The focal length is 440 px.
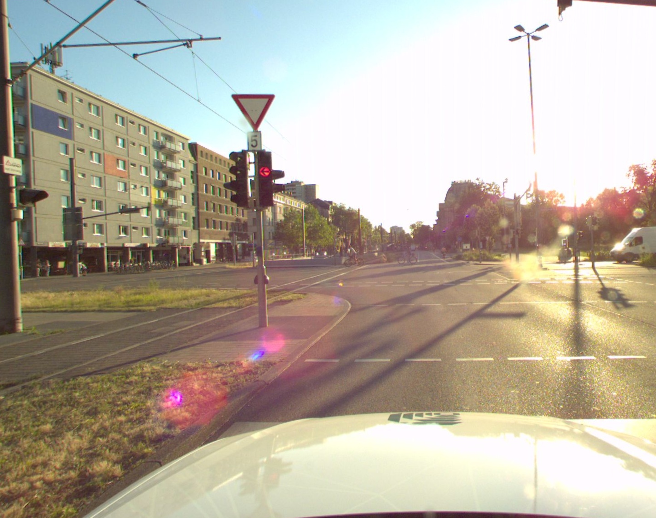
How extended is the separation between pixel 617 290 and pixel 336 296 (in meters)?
9.30

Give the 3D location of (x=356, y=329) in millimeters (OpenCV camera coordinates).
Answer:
(607, 1328, 8462)

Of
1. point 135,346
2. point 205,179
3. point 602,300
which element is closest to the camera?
point 135,346

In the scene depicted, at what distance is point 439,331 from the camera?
7756 mm

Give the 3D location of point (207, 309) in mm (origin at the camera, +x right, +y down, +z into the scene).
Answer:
(-3119, 1371, 13100)

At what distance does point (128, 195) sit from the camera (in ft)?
209

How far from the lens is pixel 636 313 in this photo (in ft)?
28.1

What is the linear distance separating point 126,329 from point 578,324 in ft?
30.9

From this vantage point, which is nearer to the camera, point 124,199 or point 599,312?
point 599,312

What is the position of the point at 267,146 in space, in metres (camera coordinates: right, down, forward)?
(-1.10, -2.25, 9.23)

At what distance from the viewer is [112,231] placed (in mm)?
60762

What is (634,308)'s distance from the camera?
9147mm

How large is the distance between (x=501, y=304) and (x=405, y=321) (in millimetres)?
3435

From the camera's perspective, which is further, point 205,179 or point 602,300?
point 205,179

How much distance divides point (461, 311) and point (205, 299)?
886 cm

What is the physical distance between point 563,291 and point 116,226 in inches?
2313

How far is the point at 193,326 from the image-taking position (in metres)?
10.5

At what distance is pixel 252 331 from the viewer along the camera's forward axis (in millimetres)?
8921

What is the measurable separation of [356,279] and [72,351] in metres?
14.8

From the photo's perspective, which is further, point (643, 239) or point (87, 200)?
point (87, 200)

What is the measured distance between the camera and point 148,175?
67861 mm

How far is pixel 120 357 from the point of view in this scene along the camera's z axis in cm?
748

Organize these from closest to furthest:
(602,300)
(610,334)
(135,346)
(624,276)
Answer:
(610,334) → (135,346) → (602,300) → (624,276)
